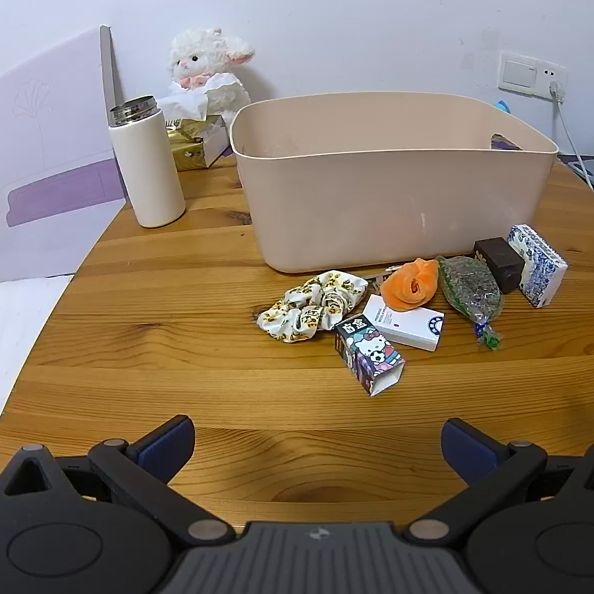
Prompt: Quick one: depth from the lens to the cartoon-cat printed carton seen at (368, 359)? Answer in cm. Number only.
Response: 23.7

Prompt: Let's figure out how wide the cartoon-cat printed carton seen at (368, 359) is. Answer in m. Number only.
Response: 0.032

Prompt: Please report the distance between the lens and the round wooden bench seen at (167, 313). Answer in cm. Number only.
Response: 30.9

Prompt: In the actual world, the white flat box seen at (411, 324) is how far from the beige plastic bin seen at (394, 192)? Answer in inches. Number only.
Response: 3.9

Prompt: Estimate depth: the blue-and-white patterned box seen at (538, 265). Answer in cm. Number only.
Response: 27.7

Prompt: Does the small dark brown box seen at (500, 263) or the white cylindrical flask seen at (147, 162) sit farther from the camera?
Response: white cylindrical flask

